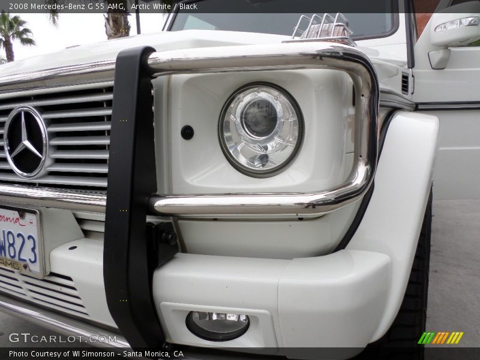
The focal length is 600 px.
Input: I'm wondering how far the mercedes-benz star emblem at (26, 141) is from point (126, 213). (Unit: metres) Number only.
Output: 0.42
Input: How far does the chrome headlight bezel lie from the point of view of this shot in metres? Number only.
Output: 1.28
Input: What is the distance between the camera and the mercedes-benz star emblem in metres? Number only.
Output: 1.48
Input: Is the black bracket more than 2 m from where the picture was taken? True or false?
Output: false
Input: What's the z-distance of the headlight housing from the camera in metres? Number only.
Output: 1.28
Input: Judging from the image, how far is the black bracket at (132, 205) from the chrome headlight bezel at (263, 138) in metres? Number only.
Output: 0.31
